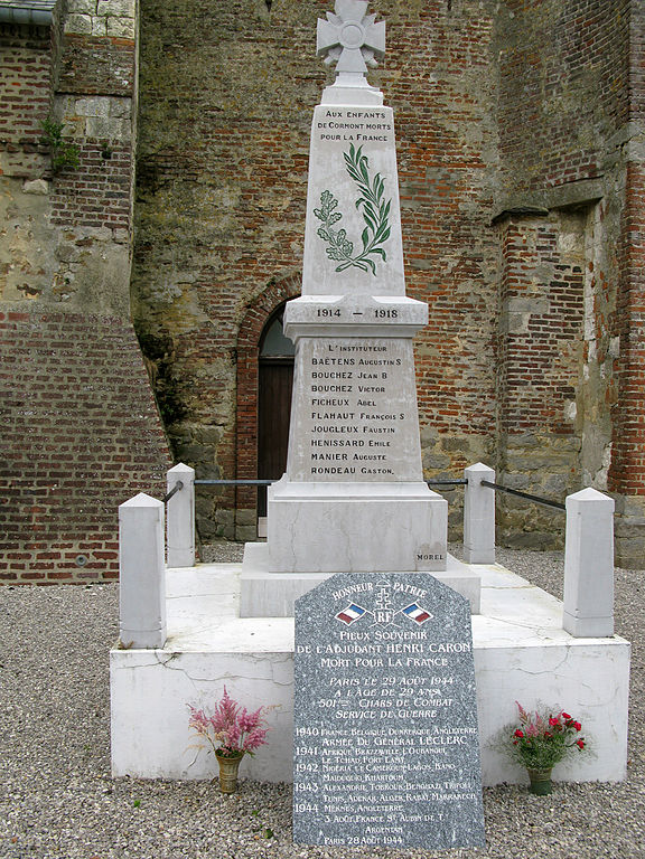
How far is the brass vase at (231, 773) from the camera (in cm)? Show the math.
Opposite edges: (230, 755), (230, 794)
Physical size ≈ 16.8 cm
Size in the image = 794 − 755 = 39 px
Focal length ≈ 760 px
Distance = focal length × physical size / size in the image = 760 × 16.8 / 39 = 327.4 cm
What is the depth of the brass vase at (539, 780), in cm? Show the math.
Opposite edges: (539, 769), (539, 796)
Physical size ≈ 11.5 cm
Size in the image = 796 − 769 = 27 px
Distance = focal length × physical size / size in the image = 760 × 11.5 / 27 = 323.7 cm
